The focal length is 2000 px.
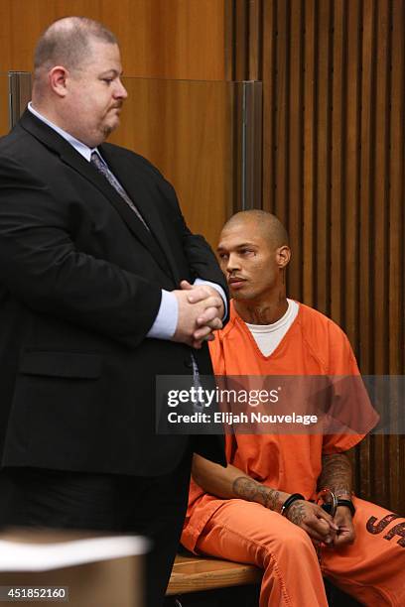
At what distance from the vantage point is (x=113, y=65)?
3922 millimetres

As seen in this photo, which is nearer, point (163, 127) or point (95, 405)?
point (95, 405)

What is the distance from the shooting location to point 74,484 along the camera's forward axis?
12.3 feet

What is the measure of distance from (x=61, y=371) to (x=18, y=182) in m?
0.36

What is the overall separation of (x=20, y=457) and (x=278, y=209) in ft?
13.4

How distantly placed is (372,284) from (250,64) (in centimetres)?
98

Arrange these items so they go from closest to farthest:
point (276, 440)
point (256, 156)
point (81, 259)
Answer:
point (81, 259) → point (276, 440) → point (256, 156)

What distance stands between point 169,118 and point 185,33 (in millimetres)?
1008

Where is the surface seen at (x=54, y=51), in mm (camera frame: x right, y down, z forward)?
(-287, -488, 3865)

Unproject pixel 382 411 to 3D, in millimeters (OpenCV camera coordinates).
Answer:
(690, 412, 7656)

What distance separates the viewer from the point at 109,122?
3.92 metres

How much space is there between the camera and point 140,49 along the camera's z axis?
7.41 m

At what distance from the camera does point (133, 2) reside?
739 centimetres

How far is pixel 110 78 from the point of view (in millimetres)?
3896

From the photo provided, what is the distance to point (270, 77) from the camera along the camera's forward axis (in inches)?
295

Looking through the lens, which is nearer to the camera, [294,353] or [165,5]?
[294,353]

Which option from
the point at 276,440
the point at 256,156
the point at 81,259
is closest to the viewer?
the point at 81,259

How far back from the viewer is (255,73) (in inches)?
293

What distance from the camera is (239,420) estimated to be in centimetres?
584

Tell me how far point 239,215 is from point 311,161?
1.33 metres

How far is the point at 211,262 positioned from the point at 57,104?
22.5 inches

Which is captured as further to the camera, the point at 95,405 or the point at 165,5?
the point at 165,5

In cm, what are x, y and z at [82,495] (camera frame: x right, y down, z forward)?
(-22, 36, 373)
